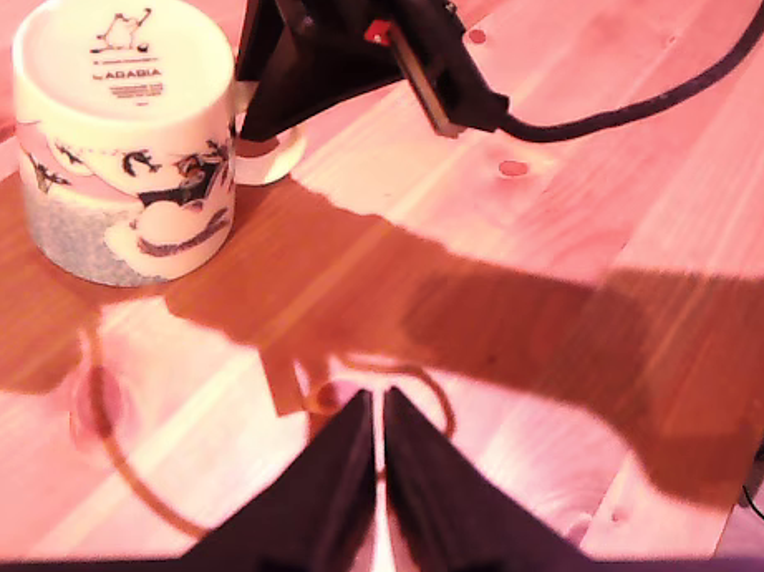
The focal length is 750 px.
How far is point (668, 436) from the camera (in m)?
0.305
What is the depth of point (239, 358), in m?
0.287
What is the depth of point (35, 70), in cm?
23.9
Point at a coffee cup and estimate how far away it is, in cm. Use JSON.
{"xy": [126, 140], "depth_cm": 24.0}
